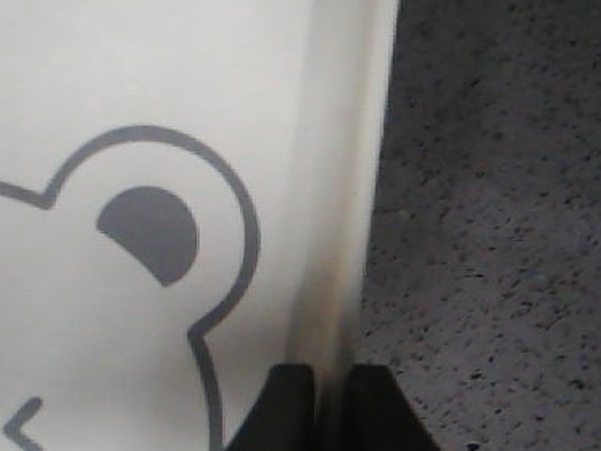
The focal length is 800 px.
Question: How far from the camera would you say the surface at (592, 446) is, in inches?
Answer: About 10.2 inches from the camera.

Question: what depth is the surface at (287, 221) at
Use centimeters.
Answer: 13.3 centimeters.

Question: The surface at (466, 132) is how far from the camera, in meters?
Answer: Maybe 0.272 meters.

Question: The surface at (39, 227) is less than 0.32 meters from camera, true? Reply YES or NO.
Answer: YES

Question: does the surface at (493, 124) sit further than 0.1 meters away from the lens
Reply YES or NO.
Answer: YES

